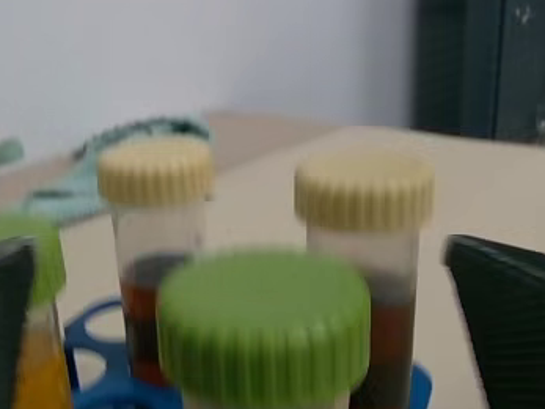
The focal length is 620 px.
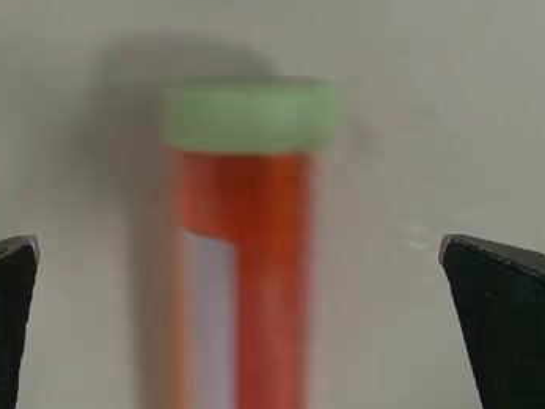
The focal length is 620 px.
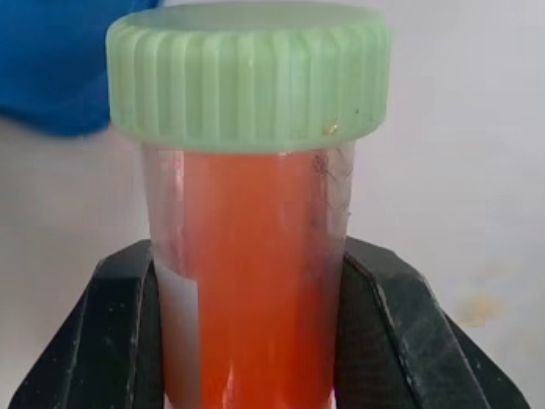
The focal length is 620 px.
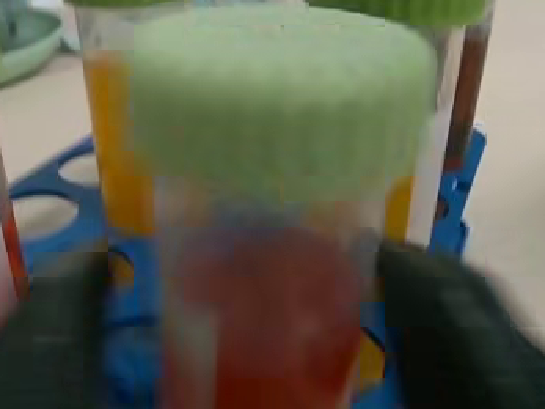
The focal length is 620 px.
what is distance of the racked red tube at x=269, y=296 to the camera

8.7 cm

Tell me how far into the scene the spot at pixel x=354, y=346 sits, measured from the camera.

10.0 cm

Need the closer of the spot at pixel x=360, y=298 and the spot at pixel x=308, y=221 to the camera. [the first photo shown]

the spot at pixel x=360, y=298

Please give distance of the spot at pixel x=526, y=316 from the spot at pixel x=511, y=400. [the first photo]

1.2 cm

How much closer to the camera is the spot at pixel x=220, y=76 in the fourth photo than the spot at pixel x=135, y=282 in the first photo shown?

11.3 cm

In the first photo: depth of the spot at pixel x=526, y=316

8.3 cm

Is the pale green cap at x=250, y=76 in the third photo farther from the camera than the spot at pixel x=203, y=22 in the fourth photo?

no

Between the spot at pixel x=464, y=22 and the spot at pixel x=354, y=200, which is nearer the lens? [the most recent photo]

the spot at pixel x=354, y=200

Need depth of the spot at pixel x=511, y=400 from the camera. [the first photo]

8.7 cm

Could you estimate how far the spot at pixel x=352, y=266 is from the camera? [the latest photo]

9.1 cm

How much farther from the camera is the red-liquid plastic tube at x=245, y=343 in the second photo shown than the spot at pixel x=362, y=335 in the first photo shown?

3.4 cm

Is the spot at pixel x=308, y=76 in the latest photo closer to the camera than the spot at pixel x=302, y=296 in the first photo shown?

yes

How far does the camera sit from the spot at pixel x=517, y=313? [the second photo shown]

8.6 cm

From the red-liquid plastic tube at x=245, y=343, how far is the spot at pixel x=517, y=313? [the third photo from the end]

5.8 cm

